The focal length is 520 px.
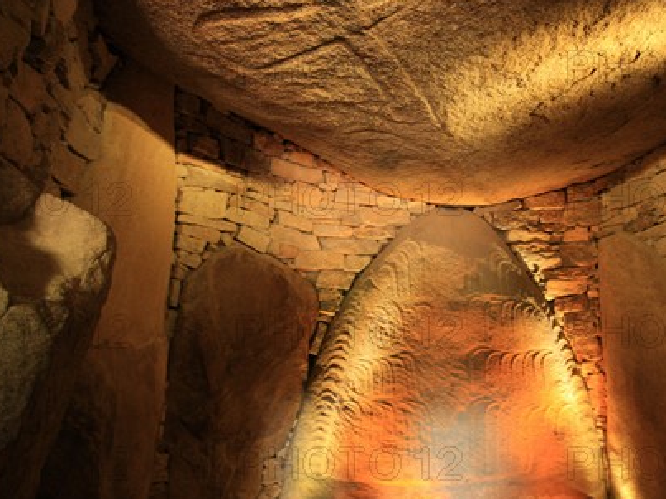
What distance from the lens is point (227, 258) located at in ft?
11.2

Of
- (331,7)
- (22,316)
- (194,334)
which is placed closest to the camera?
(22,316)

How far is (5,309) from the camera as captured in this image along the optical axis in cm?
156

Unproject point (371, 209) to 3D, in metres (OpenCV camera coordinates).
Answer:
(0.32, -0.33, 4.24)

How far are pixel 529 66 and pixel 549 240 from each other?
2.01m

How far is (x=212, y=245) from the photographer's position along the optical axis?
344 cm

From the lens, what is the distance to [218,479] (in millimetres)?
3268

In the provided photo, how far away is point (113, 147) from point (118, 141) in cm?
6

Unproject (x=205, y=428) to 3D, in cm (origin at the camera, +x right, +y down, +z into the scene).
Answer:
(-74, 106, 323)

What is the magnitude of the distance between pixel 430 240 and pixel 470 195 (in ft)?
1.69

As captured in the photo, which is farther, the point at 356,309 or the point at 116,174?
the point at 356,309

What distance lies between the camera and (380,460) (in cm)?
371

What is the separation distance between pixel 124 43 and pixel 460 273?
2.71 metres

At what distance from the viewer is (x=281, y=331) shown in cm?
357

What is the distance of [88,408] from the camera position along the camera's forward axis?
240cm

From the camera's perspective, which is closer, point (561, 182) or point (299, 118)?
point (299, 118)

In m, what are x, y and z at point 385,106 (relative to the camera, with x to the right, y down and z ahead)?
(0.32, -0.84, 3.04)

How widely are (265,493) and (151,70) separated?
8.93 ft

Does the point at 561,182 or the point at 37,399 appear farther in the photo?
the point at 561,182

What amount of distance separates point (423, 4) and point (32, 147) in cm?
166

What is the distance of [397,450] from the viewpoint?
3.73 metres

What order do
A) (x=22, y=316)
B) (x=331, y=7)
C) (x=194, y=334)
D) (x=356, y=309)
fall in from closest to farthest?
1. (x=22, y=316)
2. (x=331, y=7)
3. (x=194, y=334)
4. (x=356, y=309)

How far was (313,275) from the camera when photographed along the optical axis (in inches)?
156
